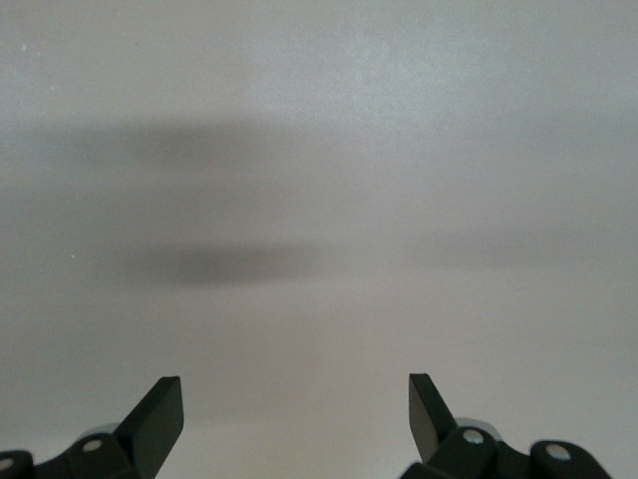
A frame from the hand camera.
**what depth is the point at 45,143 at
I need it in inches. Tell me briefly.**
The camera sees the point at 45,143 at a depth of 11.3 inches.

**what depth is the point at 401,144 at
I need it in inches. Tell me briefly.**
The camera sees the point at 401,144 at a depth of 12.1 inches.

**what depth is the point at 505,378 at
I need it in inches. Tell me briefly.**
The camera sees the point at 505,378 at a depth of 15.4 inches.

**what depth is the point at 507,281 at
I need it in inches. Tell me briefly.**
The camera sees the point at 507,281 at a depth of 14.0 inches.

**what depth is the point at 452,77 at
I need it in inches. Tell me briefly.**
The camera sees the point at 452,77 at a depth of 11.6 inches.

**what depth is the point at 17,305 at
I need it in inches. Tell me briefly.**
The camera sees the point at 17,305 at a depth of 12.9 inches.

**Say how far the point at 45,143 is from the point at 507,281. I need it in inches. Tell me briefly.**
The point at 45,143 and the point at 507,281 sit about 15.8 inches from each other.

